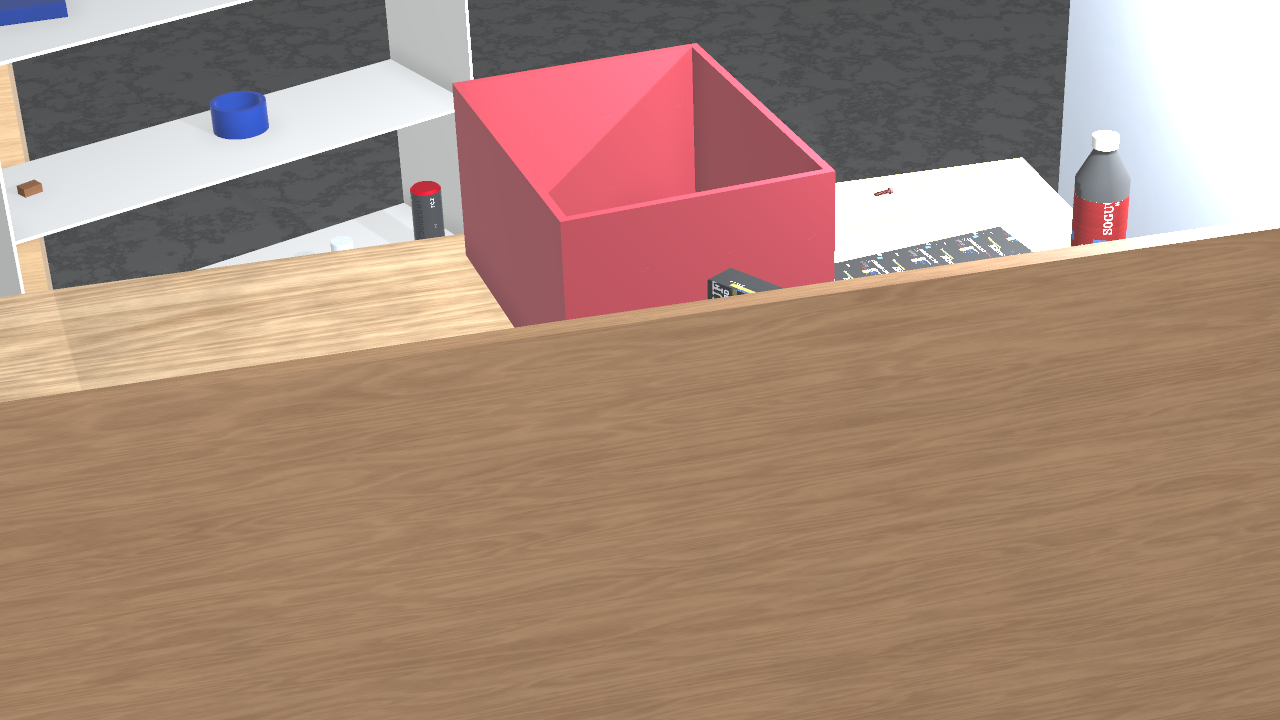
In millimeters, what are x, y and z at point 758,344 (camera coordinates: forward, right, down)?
(1780, 94, -12)

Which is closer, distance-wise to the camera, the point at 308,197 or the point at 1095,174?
the point at 1095,174

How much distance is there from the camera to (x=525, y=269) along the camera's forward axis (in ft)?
7.89

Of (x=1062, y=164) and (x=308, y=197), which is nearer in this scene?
(x=1062, y=164)

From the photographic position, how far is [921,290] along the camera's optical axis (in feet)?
5.88

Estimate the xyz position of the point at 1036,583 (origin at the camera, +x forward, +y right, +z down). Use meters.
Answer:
(1.966, 0.349, 0.196)

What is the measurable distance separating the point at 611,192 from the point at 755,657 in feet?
2.94

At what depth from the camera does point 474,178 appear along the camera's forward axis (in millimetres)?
2549

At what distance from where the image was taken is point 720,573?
6.160 ft

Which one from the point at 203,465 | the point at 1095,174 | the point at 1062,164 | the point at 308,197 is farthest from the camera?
the point at 308,197

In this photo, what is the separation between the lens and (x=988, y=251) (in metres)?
2.59

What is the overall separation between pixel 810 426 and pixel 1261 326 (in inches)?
15.77

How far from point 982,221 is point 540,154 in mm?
541

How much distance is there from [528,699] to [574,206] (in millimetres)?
918

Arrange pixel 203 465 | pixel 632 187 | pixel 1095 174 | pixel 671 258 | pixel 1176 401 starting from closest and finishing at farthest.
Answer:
pixel 203 465 < pixel 1176 401 < pixel 671 258 < pixel 1095 174 < pixel 632 187

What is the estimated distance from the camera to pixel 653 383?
177.3 cm

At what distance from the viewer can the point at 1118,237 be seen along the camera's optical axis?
8.286 feet

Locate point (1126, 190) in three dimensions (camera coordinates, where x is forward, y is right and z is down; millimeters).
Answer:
(2503, 545, -190)

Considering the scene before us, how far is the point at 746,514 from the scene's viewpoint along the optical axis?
1855mm

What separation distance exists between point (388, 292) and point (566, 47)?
2996mm

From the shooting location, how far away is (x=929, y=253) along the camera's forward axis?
259.2 centimetres

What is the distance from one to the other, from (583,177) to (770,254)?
403 mm
